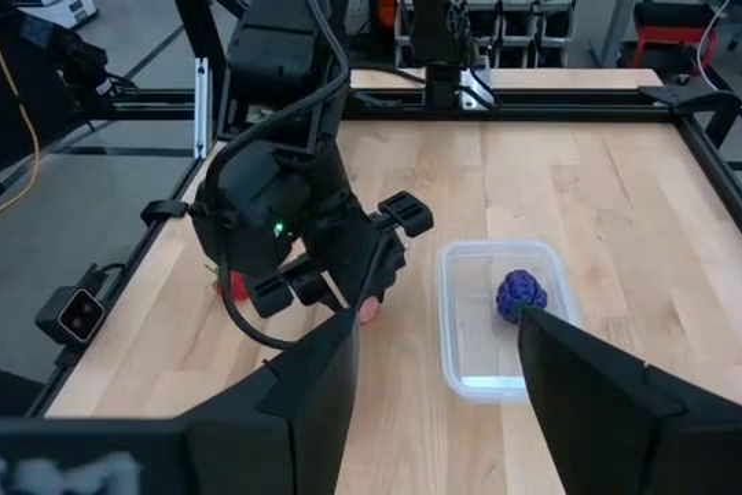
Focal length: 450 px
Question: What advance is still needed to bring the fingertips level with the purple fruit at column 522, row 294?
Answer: 28.7 cm along the approach axis.

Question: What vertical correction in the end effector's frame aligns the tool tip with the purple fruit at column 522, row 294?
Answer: Shift 13.2 cm down.

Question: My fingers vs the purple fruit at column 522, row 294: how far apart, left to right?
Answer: It comes to 11.0 cm to the right.

